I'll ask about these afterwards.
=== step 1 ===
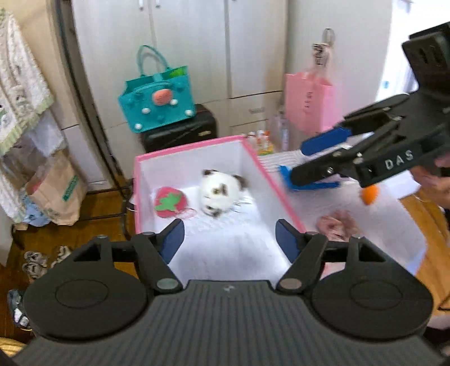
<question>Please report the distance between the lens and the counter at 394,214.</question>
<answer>376 mm.</answer>
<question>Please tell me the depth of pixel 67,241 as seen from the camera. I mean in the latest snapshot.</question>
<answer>1002 mm.</answer>
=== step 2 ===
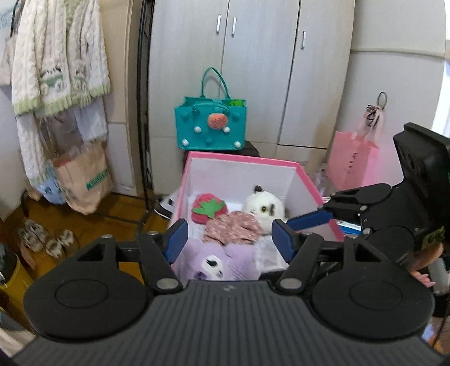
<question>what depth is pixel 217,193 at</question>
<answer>406 mm.</answer>
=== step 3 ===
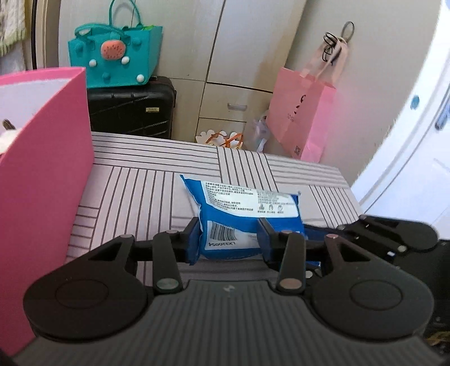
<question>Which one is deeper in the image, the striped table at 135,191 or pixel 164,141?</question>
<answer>Pixel 164,141.</answer>
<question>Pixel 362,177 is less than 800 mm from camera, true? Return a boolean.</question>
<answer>True</answer>
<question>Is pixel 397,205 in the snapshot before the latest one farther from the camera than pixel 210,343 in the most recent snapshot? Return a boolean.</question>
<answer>True</answer>
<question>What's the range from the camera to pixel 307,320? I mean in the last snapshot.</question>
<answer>40 mm.</answer>
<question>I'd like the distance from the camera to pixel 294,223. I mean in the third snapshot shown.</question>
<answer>184 mm.</answer>
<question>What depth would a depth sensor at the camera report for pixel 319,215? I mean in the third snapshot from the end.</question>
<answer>392 mm.</answer>
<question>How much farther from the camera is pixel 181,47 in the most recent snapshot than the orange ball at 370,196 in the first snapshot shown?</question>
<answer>341 mm.</answer>
